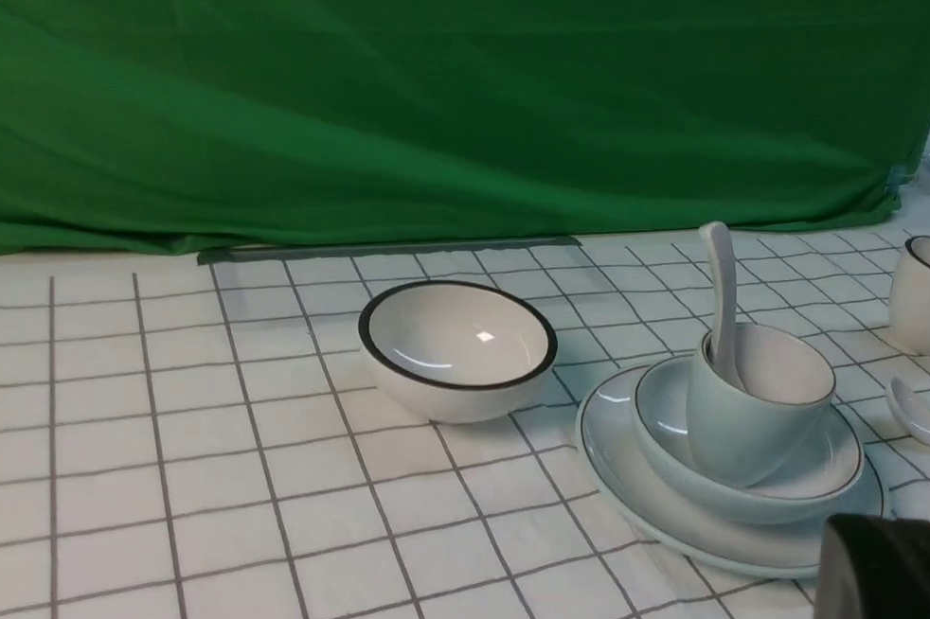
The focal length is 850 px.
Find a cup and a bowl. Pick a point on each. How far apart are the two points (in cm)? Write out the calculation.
Cup: pixel (750, 424), depth ≈ 43.4 cm
Bowl: pixel (460, 344), depth ≈ 52.5 cm
Gap across the image ≈ 16.4 cm
Depth gap = 52.5 - 43.4 = 9.1 cm
Distance = sqrt(gap across the image^2 + depth gap^2) = sqrt(16.4^2 + 9.1^2) = 18.8 cm
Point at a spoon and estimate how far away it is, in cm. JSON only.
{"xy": [915, 415], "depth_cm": 57.4}
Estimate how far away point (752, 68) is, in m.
0.735
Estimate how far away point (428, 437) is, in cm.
48.5
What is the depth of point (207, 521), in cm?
40.6
